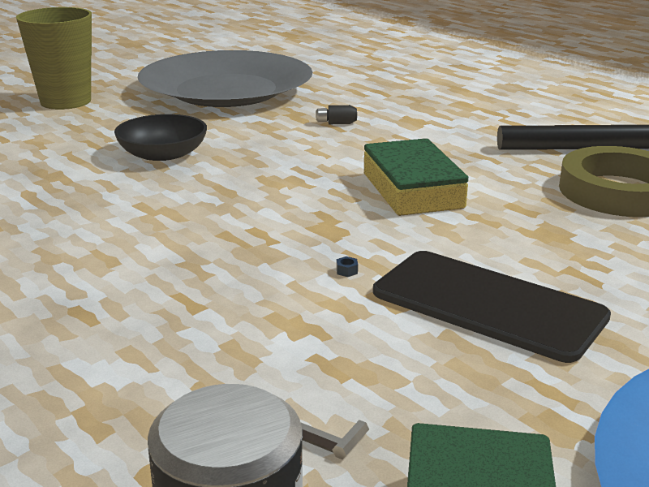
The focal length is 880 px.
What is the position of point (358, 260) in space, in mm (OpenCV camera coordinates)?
(27, 13, 693)

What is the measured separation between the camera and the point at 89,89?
1.03 m

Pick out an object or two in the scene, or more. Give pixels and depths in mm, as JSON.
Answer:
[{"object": "nut", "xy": [346, 266], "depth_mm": 666}, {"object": "cup", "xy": [58, 54], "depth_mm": 984}, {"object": "bowl", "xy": [161, 134], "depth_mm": 921}, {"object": "sponge", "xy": [415, 176], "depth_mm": 765}]

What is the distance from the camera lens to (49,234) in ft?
2.40

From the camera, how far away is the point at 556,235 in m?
0.73

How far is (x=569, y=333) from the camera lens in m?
0.58

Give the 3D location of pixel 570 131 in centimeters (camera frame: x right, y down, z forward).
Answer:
(25.0, -11.3, 89.4)

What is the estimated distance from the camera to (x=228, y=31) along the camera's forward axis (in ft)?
4.46

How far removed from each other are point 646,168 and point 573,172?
88mm

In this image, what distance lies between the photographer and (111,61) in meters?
1.20

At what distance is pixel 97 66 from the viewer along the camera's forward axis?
117.8 centimetres

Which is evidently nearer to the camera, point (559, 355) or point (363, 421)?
point (363, 421)

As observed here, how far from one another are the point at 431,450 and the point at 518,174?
18.27 inches

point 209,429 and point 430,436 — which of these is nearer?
point 209,429

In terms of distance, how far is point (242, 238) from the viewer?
0.73 meters

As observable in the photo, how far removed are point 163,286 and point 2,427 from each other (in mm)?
177

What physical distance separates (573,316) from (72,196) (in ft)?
1.49

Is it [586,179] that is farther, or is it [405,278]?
[586,179]
